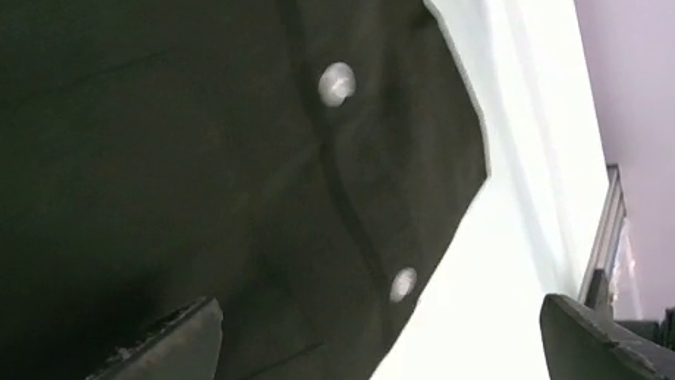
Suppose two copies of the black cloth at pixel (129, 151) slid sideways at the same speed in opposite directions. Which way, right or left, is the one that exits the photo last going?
right
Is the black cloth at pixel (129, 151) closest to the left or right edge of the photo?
left
